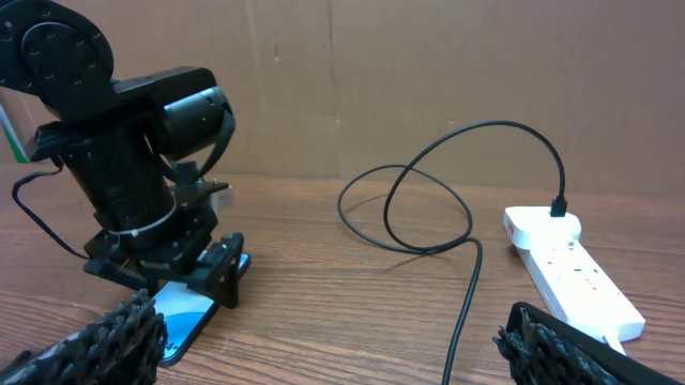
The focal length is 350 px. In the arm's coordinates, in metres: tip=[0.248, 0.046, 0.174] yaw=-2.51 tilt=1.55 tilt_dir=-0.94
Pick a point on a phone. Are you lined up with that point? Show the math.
Phone: pixel (186, 308)
Where the gripper would land, going straight down: below the picture
Error right in the picture ≈ -0.163 m
Error up in the picture ≈ 0.191 m
Picture right, in the arm's axes = (cos(yaw), sin(yaw)) = (cos(-2.51), sin(-2.51)) = (-0.807, -0.590)
Picture up, in the arm's axes = (-sin(yaw), cos(yaw)) = (0.590, -0.807)
Move = error right × picture right + error up × picture up = -0.163 × (-0.807, -0.590) + 0.191 × (0.590, -0.807) = (0.244, -0.058) m
Target = tip + move = (0.248, 0.046) + (0.244, -0.058) = (0.492, -0.012) m
Length of the move = √(0.244² + (-0.058)²) = 0.251 m
Lined up (within 0.02 m)? 0.251 ≥ 0.02, so no
